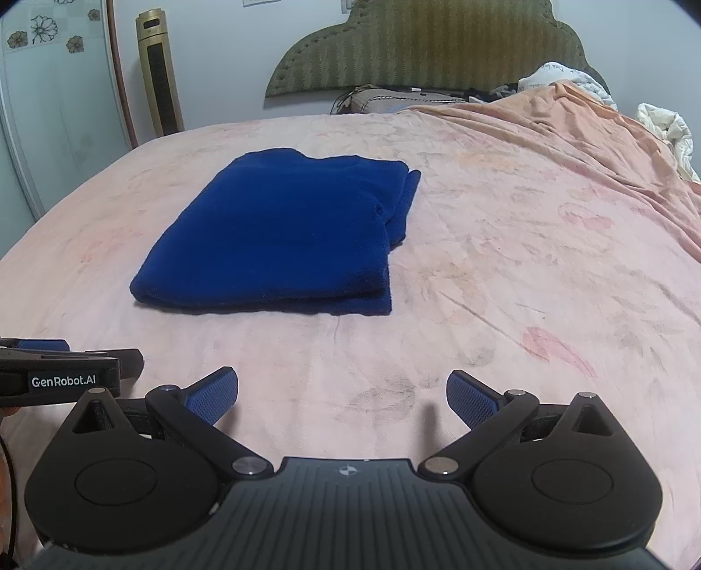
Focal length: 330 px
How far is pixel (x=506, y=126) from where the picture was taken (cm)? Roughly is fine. ~53 cm.
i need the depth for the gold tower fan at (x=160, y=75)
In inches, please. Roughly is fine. ~37 in.
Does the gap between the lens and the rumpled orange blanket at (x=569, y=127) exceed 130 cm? No.
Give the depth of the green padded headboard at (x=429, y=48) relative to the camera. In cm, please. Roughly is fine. ~119 cm.
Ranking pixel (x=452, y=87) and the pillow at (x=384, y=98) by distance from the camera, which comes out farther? Pixel (x=452, y=87).
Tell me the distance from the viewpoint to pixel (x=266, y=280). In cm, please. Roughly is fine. ~22 cm.
